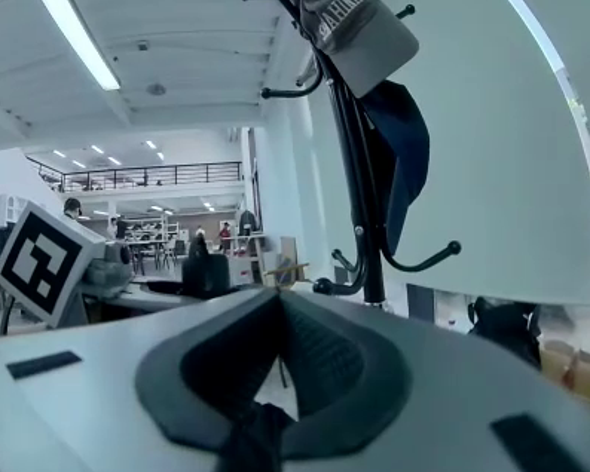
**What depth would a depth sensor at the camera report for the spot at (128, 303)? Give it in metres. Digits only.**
0.14

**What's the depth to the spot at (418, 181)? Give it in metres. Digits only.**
0.28

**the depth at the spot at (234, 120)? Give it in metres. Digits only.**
2.63

